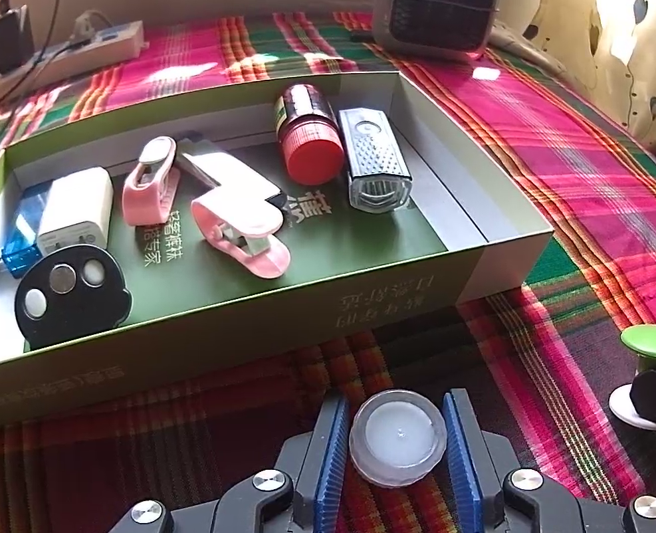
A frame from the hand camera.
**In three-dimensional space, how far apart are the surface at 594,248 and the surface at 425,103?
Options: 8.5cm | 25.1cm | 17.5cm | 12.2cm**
12.2cm

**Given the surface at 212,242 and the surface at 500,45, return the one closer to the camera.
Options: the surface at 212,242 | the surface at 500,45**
the surface at 212,242

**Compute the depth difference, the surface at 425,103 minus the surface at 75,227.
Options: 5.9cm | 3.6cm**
5.9cm

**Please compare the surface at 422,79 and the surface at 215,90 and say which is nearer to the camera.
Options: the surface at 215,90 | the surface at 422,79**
the surface at 215,90

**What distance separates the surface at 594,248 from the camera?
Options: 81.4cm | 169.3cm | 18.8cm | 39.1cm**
18.8cm

